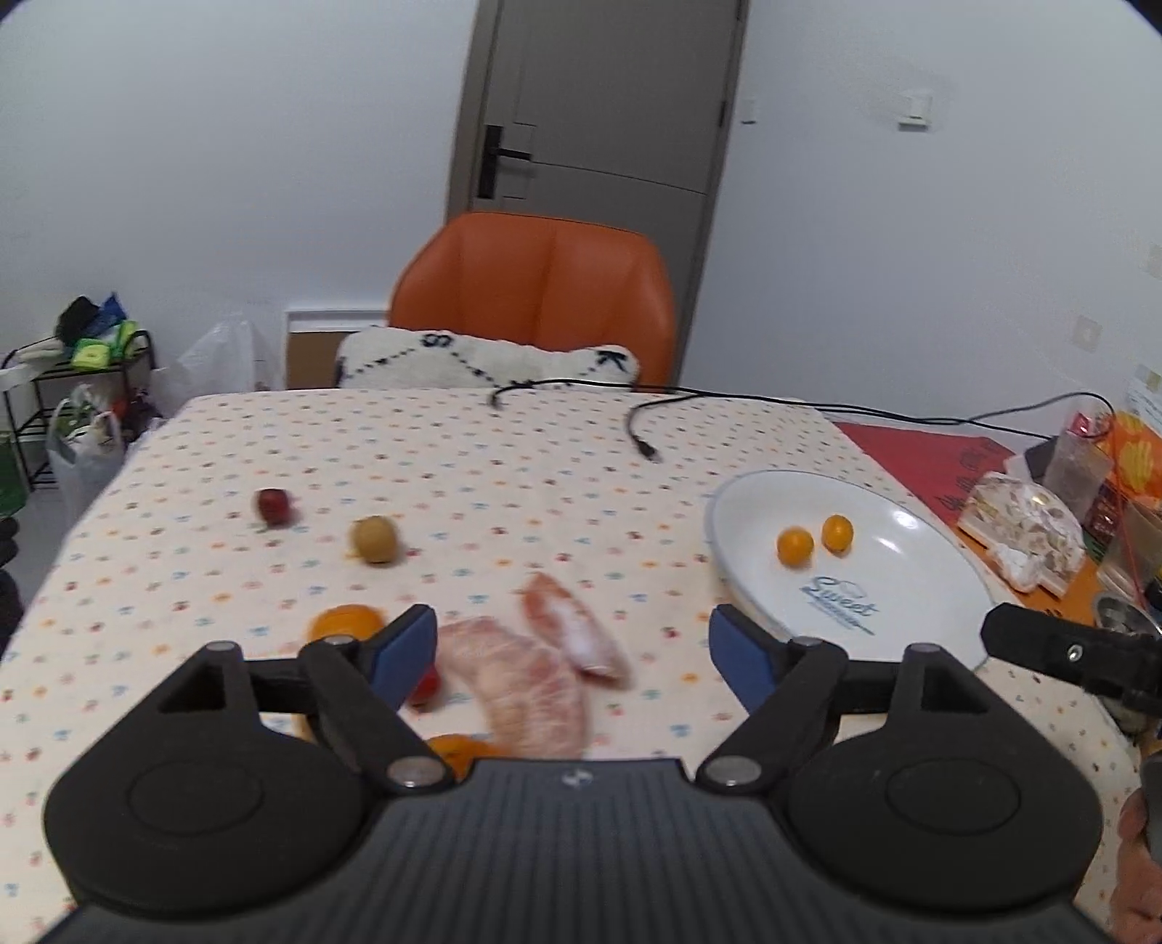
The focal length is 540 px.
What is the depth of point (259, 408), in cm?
42.7
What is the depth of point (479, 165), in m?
1.38
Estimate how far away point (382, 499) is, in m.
0.34
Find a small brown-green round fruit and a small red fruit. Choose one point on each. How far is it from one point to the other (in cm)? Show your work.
Small brown-green round fruit: at (372, 536), depth ~ 27.8 cm
Small red fruit: at (272, 502), depth ~ 28.9 cm
Offset in the image plane ~ 7.4 cm
Depth offset = 28.9 - 27.8 = 1.1 cm
Distance = sqrt(offset in the image plane**2 + depth offset**2) = sqrt(7.4**2 + 1.1**2) = 7.5 cm
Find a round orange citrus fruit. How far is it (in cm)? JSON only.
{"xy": [797, 542], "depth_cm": 32.2}
